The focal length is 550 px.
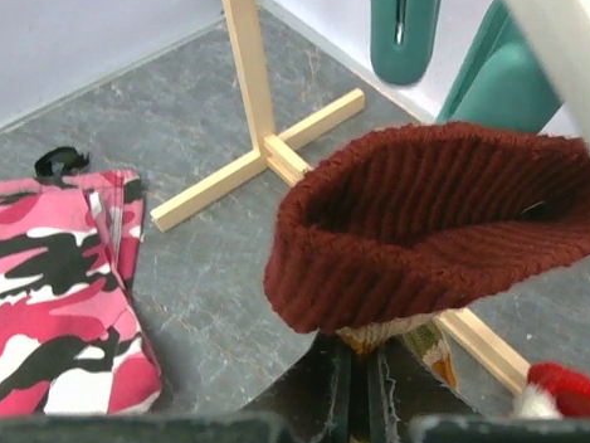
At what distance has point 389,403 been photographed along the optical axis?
0.079 metres

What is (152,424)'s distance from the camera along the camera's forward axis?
0.114 feet

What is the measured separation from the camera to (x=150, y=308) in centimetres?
51.1

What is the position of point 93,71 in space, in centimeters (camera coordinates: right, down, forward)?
(-24.3, -18.3, 71.7)

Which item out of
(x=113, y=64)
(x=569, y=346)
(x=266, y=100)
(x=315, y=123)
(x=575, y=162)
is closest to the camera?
(x=575, y=162)

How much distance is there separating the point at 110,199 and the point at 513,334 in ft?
1.346

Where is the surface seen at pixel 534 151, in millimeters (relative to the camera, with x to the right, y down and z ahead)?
(44, -13, 95)

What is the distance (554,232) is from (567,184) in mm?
11

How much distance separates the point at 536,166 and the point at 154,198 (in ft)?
1.731

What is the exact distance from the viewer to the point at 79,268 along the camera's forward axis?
50.3cm

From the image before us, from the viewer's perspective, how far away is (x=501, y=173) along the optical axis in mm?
97

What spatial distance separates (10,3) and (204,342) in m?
0.457

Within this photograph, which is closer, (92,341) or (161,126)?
(92,341)

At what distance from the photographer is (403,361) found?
98 millimetres

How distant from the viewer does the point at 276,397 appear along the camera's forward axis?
0.085 metres

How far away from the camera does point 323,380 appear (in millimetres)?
91

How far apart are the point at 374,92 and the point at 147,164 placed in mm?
273

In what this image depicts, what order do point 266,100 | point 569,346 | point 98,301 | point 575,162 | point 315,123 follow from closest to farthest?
1. point 575,162
2. point 569,346
3. point 98,301
4. point 266,100
5. point 315,123

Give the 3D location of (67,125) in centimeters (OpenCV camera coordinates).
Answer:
(-25.4, -10.8, 66.2)

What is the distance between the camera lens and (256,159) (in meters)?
0.581

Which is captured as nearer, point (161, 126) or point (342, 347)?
point (342, 347)

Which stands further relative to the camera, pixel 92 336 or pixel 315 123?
pixel 315 123

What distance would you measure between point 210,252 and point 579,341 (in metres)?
0.354
